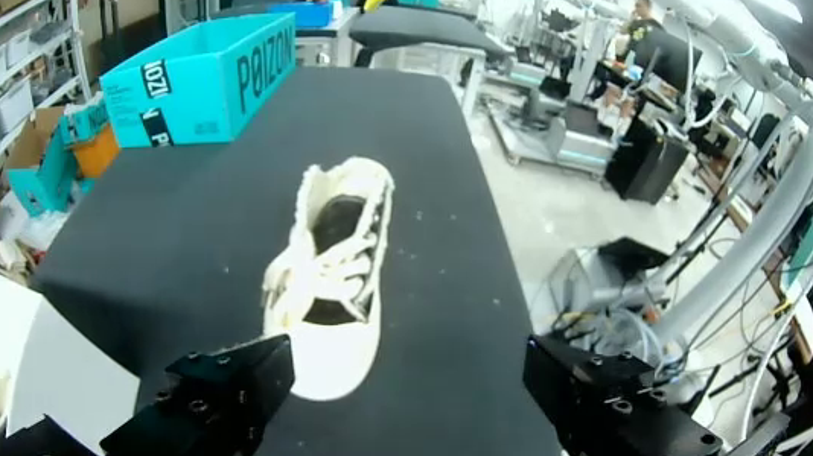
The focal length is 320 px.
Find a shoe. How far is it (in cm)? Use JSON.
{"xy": [323, 300], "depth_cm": 23.0}
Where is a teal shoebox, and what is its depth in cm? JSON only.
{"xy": [197, 84], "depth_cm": 37.2}
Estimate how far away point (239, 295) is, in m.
0.28
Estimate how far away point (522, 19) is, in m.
3.28
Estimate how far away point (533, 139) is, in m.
2.19
